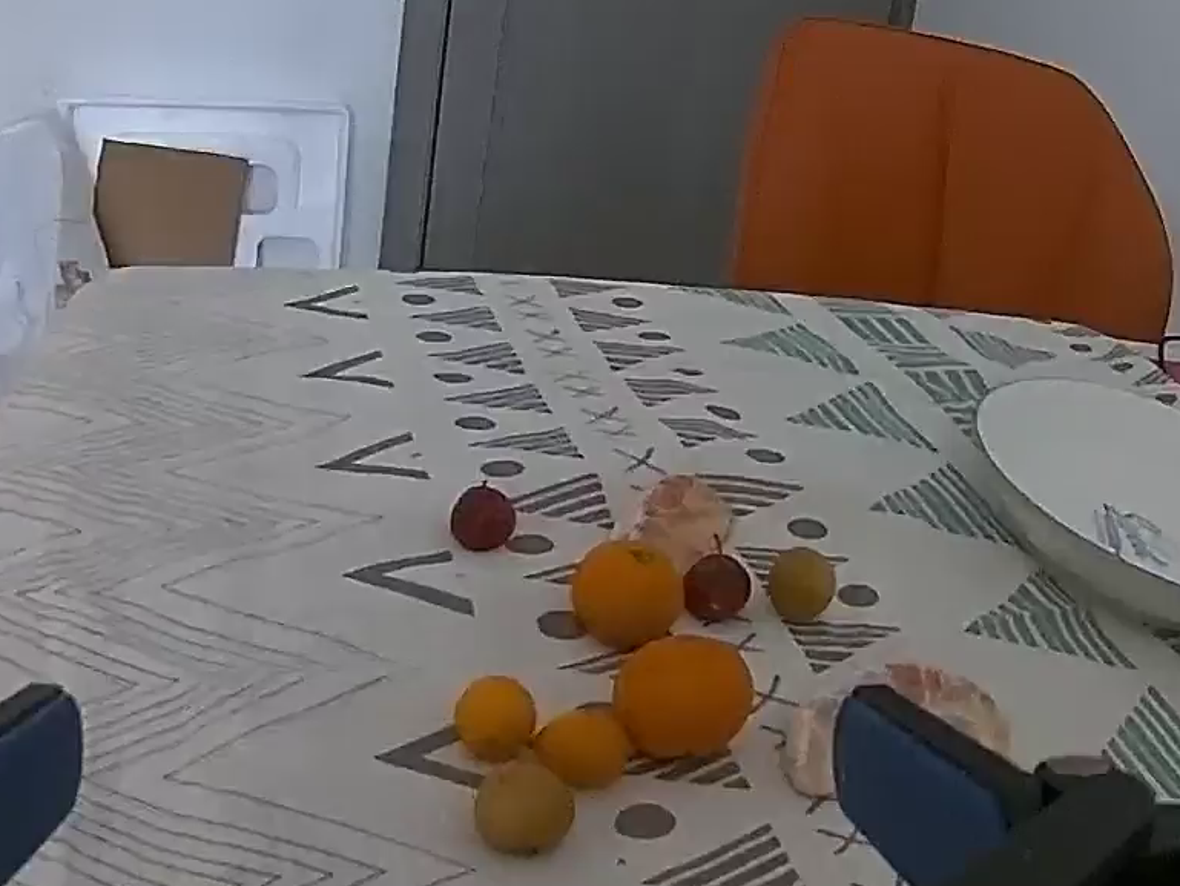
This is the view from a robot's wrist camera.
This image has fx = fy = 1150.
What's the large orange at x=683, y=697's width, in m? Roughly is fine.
0.04 m
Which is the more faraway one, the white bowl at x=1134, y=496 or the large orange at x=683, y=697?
The white bowl
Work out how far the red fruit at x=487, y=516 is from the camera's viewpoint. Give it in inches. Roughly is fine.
17 in
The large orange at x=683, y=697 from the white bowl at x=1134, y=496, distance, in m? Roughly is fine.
0.34 m
